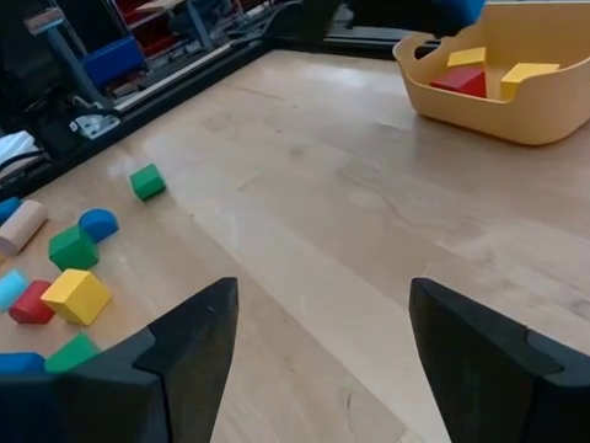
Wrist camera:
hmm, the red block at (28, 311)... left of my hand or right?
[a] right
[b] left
b
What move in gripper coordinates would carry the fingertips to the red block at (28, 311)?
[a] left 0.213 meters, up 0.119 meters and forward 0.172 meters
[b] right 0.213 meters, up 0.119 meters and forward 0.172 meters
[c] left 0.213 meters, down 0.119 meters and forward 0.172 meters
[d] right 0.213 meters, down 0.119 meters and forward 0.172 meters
c
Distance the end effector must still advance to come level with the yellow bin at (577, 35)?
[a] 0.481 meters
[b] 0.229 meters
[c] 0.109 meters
b
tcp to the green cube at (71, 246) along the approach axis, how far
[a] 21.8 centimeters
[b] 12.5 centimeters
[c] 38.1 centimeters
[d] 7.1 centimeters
a
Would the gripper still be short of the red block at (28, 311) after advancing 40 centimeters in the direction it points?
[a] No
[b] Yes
a
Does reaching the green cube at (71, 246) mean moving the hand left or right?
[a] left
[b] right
a
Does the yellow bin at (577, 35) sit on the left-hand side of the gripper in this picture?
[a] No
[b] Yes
a
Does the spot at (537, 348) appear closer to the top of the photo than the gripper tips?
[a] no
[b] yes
a
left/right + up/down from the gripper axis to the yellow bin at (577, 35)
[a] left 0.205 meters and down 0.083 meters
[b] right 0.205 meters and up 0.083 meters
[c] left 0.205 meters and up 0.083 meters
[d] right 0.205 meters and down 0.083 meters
b
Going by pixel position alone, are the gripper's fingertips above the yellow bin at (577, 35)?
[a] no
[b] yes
a
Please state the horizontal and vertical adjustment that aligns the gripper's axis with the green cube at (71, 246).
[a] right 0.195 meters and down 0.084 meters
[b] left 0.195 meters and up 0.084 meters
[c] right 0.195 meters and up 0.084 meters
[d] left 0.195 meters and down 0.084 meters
d
